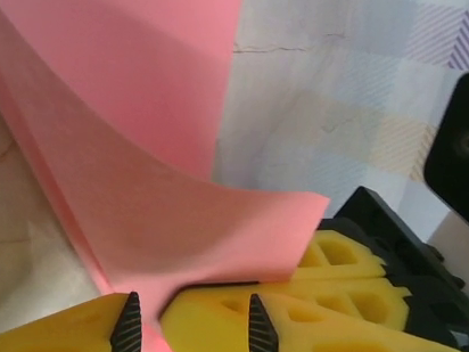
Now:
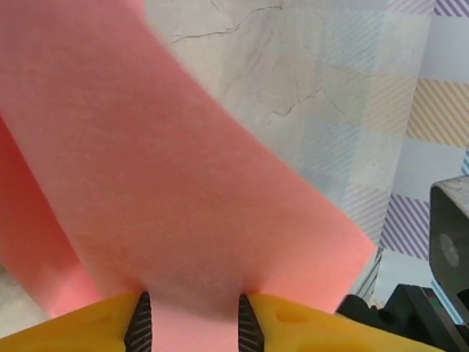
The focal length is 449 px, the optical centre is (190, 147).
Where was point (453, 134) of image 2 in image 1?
hidden
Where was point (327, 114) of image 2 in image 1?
[357, 140]
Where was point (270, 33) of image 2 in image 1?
[332, 57]
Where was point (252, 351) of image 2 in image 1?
on the gripper
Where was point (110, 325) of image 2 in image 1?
on the gripper
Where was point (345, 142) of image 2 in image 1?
[365, 171]
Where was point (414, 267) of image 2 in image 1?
hidden
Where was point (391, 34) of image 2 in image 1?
[414, 78]
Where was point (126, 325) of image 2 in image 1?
on the gripper
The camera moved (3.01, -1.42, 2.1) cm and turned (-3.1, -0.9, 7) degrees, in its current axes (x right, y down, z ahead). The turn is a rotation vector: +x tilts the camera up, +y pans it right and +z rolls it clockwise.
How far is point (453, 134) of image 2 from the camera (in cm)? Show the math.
In image 1: hidden, so can't triangulate
Depth by eye ≈ 60.8 cm
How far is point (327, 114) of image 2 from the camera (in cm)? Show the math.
In image 1: (357, 140)
Lens distortion: small
With the camera's turn undone = (357, 140) rotated by (3.1, 0.9, -7) degrees = (362, 95)
Disparity in x = 362 - 327 = 35 px
Pixels from centre = 362 - 190 = 172 px
Depth = (focal length × move right - pixels from centre × move ahead) / disparity = (449 × 3.01 - 172 × 2.1) / 35 = (1351.49 - 361.2) / 35 = 990.29 / 35 = 28.3 cm
